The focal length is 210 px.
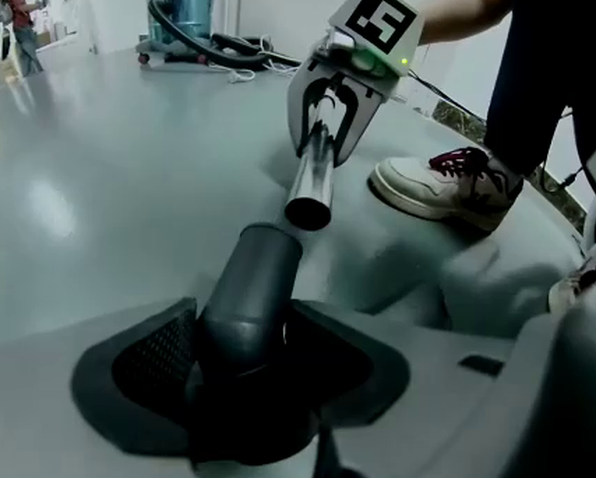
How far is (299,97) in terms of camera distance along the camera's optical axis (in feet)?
0.680

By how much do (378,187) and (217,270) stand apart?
25.9 centimetres

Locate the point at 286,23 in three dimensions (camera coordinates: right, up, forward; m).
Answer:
(0.018, 1.000, 0.693)

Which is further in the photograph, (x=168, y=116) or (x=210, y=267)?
(x=168, y=116)

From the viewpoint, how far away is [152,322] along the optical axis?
0.242ft

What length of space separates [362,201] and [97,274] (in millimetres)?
328

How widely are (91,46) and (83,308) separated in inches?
120.25

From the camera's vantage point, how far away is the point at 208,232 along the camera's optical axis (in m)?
0.202

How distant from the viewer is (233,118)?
37.2 cm

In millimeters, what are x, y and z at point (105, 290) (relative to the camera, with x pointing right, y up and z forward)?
(-160, -53, 134)

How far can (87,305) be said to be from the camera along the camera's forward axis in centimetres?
12.0

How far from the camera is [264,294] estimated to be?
0.365ft

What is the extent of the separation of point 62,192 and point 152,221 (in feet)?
0.510

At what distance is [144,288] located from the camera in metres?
0.149

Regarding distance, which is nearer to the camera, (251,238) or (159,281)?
(251,238)

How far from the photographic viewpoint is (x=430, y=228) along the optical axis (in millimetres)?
310

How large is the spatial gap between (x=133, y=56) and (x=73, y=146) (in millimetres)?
1220

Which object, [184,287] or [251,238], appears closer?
[251,238]

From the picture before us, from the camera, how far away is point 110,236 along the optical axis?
0.160 meters

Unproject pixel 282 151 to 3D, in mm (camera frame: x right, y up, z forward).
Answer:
(-21, 144, 330)

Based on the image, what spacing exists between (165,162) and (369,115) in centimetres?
27.4

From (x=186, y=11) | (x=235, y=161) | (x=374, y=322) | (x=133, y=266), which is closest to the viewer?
(x=374, y=322)

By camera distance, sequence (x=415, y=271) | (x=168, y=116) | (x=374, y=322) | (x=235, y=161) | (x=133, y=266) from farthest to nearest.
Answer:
(x=168, y=116) > (x=235, y=161) > (x=415, y=271) > (x=133, y=266) > (x=374, y=322)
